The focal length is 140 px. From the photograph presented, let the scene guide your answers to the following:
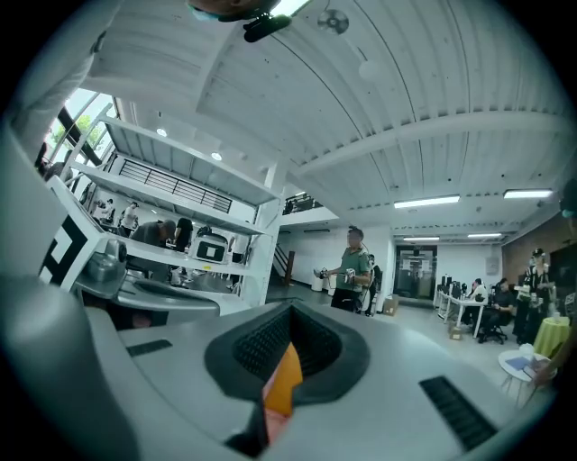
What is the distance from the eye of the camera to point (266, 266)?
137.4 centimetres

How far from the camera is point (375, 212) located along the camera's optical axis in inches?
135.21

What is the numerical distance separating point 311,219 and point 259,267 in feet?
10.86

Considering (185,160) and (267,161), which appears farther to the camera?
(267,161)

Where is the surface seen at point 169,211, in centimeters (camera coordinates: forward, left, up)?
(118.7, 129.3, 24.3)

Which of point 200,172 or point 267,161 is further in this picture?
point 267,161

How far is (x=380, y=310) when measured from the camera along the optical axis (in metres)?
3.37

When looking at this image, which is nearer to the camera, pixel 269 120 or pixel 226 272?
pixel 226 272

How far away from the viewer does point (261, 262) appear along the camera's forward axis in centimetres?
160.7

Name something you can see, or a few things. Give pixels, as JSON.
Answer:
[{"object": "orange cushion", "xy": [285, 383]}]

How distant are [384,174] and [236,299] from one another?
10.014ft

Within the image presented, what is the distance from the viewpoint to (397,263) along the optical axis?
4.44 meters

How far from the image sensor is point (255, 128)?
66.59 inches

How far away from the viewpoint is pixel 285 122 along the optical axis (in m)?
1.55

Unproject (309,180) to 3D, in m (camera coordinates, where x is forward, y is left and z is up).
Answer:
(2.617, -0.407, 1.067)

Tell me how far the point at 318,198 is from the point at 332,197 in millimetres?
408

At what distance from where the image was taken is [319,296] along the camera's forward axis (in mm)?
3930

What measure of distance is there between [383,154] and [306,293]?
12.972 feet
